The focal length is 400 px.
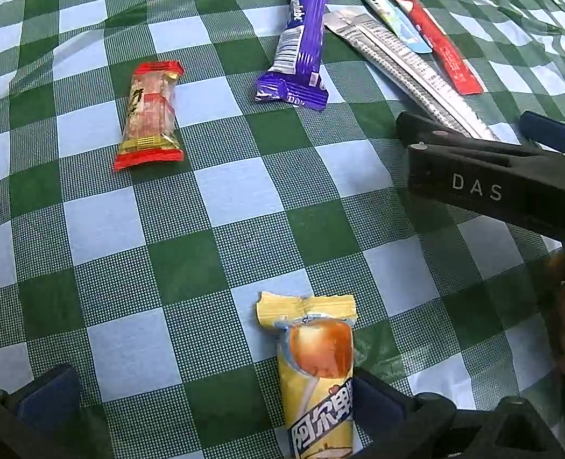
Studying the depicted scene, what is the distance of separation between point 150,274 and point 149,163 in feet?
0.18

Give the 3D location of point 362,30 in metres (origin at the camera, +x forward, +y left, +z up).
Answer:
(0.240, -0.057, 0.132)

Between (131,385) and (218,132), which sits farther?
(218,132)

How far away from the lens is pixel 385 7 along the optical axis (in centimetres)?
25.4

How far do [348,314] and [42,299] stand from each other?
12.3cm

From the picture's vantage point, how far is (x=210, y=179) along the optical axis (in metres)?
0.17

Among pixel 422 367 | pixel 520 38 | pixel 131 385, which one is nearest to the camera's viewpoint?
pixel 131 385

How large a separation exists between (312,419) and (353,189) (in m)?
0.11

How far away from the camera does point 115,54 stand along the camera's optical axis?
0.20 m

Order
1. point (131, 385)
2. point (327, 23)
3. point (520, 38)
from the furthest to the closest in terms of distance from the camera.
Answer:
point (520, 38), point (327, 23), point (131, 385)

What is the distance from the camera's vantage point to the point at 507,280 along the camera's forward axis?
0.18m

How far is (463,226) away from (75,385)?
0.19 meters

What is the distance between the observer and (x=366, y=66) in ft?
0.75

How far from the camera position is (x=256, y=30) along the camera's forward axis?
22.3 centimetres

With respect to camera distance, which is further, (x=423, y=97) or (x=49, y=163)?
(x=423, y=97)

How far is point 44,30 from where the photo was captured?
203mm

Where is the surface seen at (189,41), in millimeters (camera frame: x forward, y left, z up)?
(211, 50, 111)

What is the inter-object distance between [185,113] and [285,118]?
50mm

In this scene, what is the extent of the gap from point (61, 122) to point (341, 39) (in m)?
0.17

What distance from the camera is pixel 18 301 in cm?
13.7

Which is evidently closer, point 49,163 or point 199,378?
point 199,378

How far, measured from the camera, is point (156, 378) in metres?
0.14

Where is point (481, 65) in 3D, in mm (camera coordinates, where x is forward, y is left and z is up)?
(256, -153, 124)
